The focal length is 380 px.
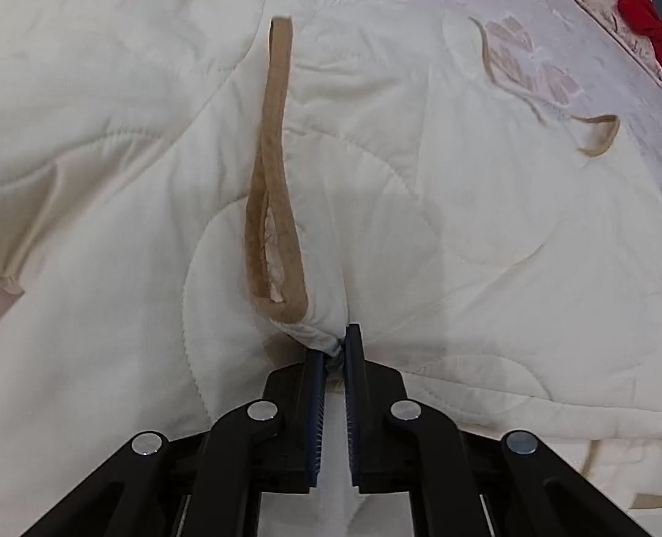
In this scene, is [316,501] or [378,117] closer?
[316,501]

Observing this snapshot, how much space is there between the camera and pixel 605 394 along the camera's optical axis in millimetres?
161

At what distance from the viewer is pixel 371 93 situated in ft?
0.547

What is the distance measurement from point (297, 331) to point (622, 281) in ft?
0.739

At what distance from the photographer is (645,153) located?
0.392 meters

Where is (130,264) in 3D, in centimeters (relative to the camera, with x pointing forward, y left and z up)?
(9.9, 5.8, 0.0)

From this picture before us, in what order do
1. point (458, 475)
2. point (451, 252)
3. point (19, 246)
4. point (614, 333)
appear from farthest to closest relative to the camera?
point (614, 333)
point (451, 252)
point (19, 246)
point (458, 475)

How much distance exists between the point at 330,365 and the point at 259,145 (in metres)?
0.080

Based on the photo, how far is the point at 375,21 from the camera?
0.614ft

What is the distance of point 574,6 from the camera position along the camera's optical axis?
2.231ft

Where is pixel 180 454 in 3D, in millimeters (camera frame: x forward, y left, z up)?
(66, 30, -38)

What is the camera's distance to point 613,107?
40.0 centimetres

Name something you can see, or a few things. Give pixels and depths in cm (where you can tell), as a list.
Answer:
- red cloth [640,14]
- cream quilted garment [101,137]: 10.1 cm

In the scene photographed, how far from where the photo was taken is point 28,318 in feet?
0.273

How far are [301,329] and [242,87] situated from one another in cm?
9.8

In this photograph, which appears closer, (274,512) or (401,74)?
(274,512)

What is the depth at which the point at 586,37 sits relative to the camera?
544 mm

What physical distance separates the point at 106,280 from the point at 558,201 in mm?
236
